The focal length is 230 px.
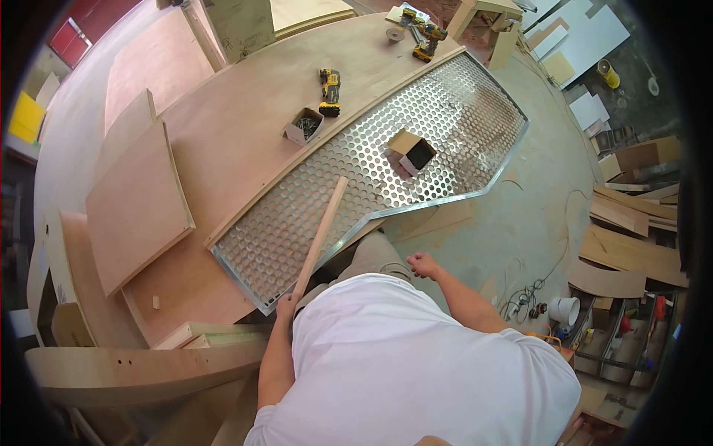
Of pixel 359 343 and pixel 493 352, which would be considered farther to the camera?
pixel 359 343

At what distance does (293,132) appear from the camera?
2.572 feet

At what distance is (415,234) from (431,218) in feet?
0.517

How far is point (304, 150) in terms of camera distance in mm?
826

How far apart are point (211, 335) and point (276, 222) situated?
477 mm

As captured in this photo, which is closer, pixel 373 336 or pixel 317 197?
pixel 373 336

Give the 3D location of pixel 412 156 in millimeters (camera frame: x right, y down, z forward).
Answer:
(268, -260, 877)

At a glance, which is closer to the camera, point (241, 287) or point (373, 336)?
point (373, 336)

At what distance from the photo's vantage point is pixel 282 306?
66.7 centimetres

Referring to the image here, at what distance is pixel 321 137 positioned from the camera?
2.752ft

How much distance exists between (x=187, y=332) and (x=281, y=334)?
1.037ft

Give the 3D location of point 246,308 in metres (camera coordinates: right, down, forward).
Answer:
(-0.384, 0.340, 0.774)

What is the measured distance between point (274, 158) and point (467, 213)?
1.377 metres

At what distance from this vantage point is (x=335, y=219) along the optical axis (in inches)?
33.26

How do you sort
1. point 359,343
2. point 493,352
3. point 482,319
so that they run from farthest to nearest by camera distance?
point 482,319 > point 359,343 > point 493,352

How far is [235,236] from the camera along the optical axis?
80.4 cm

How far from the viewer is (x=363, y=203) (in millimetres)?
870

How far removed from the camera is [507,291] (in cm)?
153.1

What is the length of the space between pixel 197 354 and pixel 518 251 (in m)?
2.224

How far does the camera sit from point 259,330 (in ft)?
2.940

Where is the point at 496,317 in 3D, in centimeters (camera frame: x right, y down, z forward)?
(29.6, 19.3, 35.2)

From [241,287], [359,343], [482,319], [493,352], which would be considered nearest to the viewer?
[493,352]

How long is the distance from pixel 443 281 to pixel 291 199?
0.599 m
